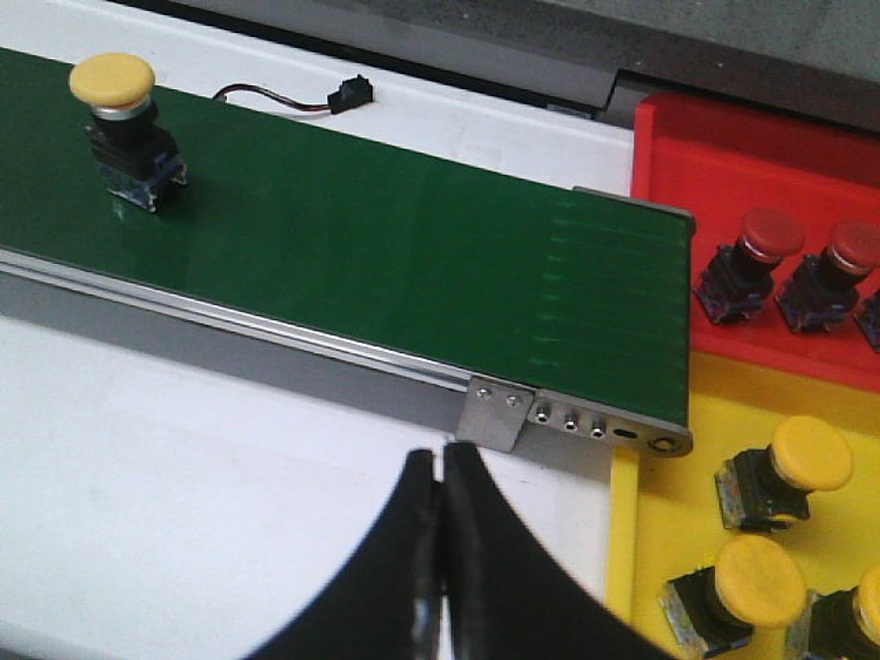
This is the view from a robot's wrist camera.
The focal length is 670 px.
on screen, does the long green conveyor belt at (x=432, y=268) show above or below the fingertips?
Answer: Above
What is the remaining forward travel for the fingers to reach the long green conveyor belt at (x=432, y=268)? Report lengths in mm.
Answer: Roughly 266mm
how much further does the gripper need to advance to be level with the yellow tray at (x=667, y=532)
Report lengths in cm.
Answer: Roughly 20.8cm
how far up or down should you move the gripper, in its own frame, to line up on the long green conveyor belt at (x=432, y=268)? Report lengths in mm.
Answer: Down: 38mm
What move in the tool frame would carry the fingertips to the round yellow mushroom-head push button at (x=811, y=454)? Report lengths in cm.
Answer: Right: 17.9cm / down: 10.6cm / forward: 18.1cm
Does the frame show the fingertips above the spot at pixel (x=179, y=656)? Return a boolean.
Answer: True
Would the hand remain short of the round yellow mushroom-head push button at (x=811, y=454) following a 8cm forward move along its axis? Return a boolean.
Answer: True
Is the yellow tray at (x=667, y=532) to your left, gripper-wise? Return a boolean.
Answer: False
